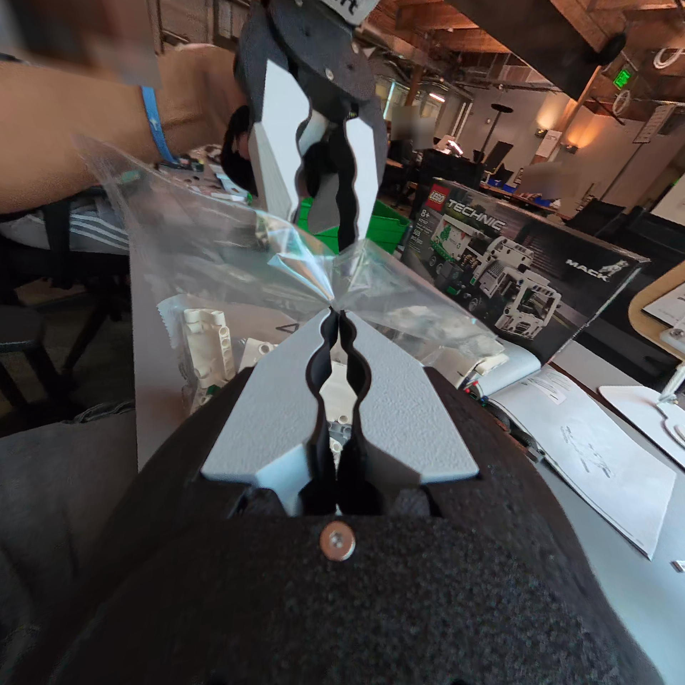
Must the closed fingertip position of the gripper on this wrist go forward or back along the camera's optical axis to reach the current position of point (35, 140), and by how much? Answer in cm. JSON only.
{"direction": "forward", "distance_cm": 6.3}

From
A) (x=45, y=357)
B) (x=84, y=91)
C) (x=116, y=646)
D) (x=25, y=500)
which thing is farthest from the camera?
(x=45, y=357)

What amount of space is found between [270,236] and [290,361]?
0.065 metres

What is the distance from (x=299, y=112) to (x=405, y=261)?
0.518 metres

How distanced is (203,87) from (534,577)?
1.025 feet

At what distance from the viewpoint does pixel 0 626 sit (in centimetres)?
22.1

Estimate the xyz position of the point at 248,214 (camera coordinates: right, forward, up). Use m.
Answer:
(-0.042, 0.128, 0.057)

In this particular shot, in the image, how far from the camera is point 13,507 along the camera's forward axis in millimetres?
283

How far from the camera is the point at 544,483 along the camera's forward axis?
6.2cm

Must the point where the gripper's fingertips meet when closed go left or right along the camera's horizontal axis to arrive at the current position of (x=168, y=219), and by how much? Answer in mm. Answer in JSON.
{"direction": "left", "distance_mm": 79}

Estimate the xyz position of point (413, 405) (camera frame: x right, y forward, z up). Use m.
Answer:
(0.020, 0.081, -0.018)

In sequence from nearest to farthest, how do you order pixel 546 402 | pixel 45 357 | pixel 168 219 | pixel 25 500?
1. pixel 168 219
2. pixel 25 500
3. pixel 546 402
4. pixel 45 357

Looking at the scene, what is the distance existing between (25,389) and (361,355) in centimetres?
133.2

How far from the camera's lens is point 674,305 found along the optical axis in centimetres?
38.0

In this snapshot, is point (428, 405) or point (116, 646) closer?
point (116, 646)

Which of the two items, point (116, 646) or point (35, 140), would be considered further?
point (35, 140)

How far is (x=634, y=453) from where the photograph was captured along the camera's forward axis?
1.191 ft

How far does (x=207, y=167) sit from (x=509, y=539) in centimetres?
152.7

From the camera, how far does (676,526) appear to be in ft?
0.962

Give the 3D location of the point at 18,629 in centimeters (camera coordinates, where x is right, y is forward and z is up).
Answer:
(-25.0, 22.2, -22.2)

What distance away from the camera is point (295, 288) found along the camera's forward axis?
136 mm

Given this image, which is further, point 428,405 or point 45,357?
point 45,357

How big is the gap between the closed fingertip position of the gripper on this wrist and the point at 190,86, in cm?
21.7

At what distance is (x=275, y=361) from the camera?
98mm

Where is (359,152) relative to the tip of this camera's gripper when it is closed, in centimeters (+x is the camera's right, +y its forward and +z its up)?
(1.1, 2.2, 10.0)

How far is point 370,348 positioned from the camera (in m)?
0.105

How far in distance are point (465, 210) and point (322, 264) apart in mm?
490
